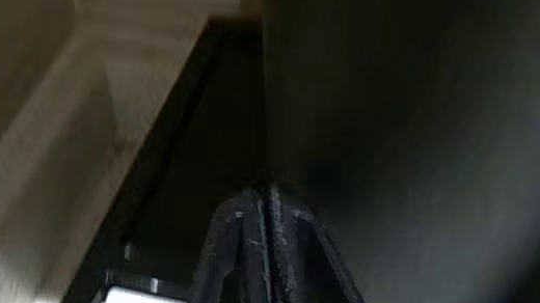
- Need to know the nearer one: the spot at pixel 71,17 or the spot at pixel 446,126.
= spot at pixel 446,126
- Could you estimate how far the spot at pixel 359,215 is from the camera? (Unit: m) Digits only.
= 0.120
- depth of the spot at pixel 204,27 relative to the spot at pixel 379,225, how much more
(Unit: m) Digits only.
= 0.125
